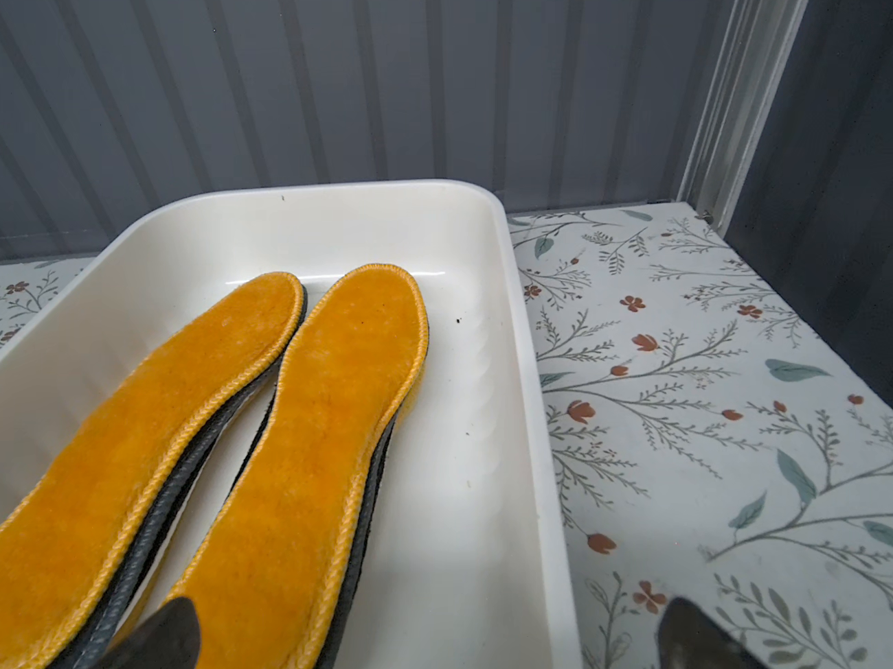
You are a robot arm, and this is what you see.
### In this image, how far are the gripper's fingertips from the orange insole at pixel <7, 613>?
Estimated at 17.2 centimetres.

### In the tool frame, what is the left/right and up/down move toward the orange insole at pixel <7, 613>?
It's 15.3 centimetres left and 6.2 centimetres down in the gripper's frame.

